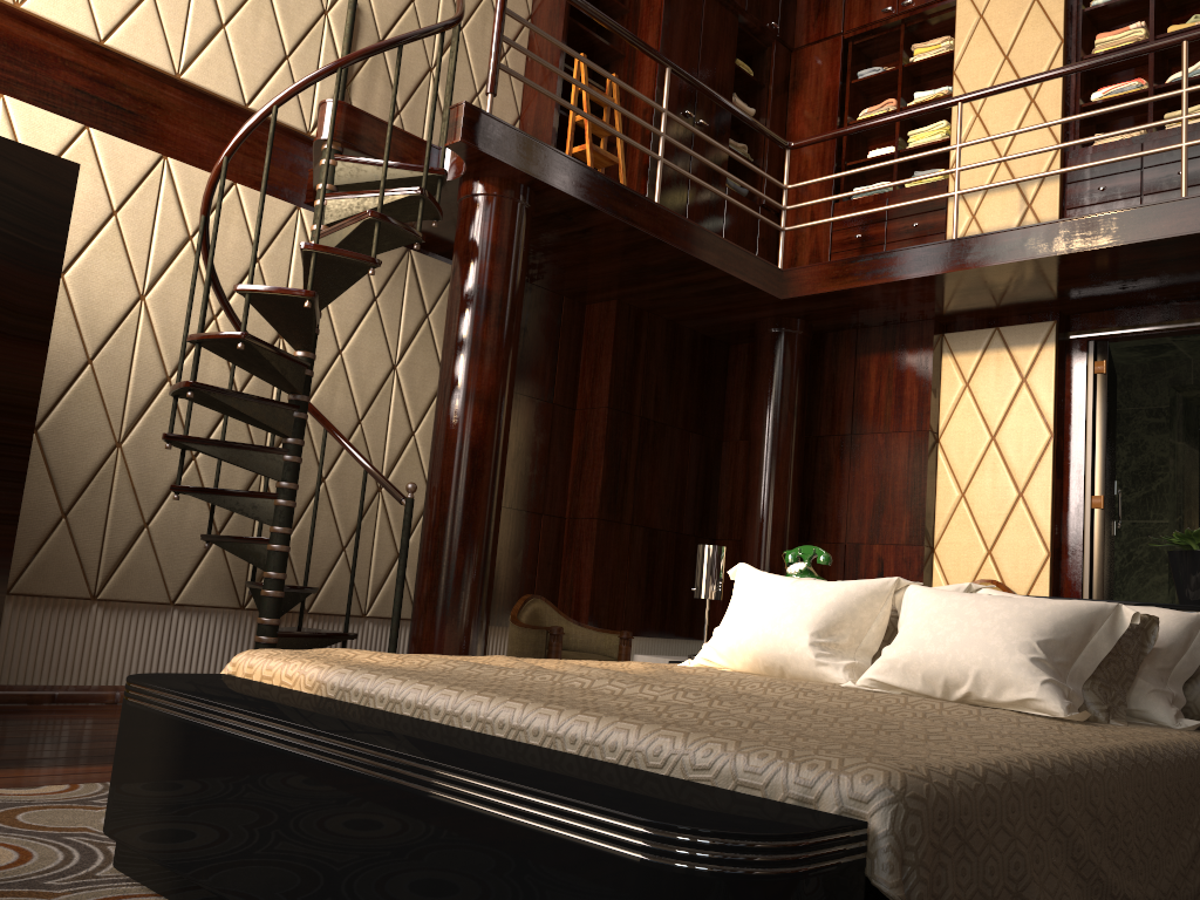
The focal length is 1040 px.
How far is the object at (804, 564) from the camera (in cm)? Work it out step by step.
Edges: (783, 560), (832, 560)
Real size: about 16.6 cm
Size in the image = 832 - 783 = 49 px
Depth = focal length * real size / size in the image = 1040 * 16.6 / 49 = 352.3 cm
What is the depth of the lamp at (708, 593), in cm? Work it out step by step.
Edges: (711, 544), (704, 643)
Real size: about 33.7 cm
Size in the image = sqrt((711 - 704)^2 + (643 - 544)^2) = 99 px
Depth = focal length * real size / size in the image = 1040 * 33.7 / 99 = 354.0 cm
